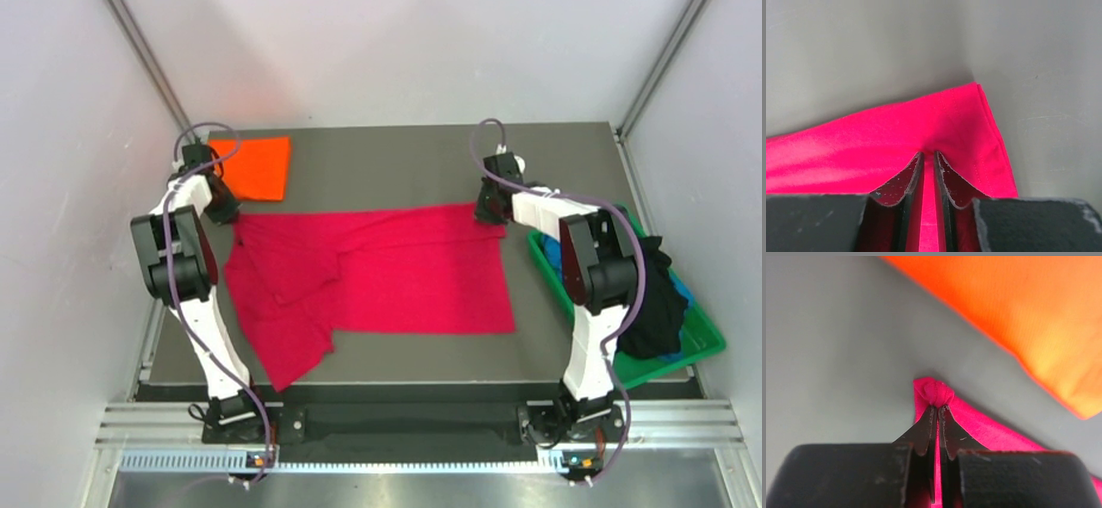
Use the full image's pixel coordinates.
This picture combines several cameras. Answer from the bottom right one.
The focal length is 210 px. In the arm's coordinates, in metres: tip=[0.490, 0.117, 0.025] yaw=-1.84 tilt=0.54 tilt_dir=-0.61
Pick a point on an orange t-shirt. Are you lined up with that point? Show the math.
Orange t-shirt: pixel (1028, 314)
Spot straight below the gripper: (936, 405)
Error right in the image ~ 0.047 m
Error up in the image ~ 0.065 m
Image right, in the arm's axes = (cos(yaw), sin(yaw)) = (cos(-1.84), sin(-1.84)) = (-0.266, -0.964)
Image up, in the arm's axes = (-sin(yaw), cos(yaw)) = (0.964, -0.266)
Move = error right * image right + error up * image up = 0.047 * (-0.266, -0.964) + 0.065 * (0.964, -0.266) = (0.050, -0.063) m
Goal = tip + move = (0.490, 0.117) + (0.050, -0.063) = (0.540, 0.054) m
Distance to move = sqrt(0.050**2 + (-0.063)**2) = 0.080 m
Lined up (within 0.02 m)? 0.080 >= 0.02, so no
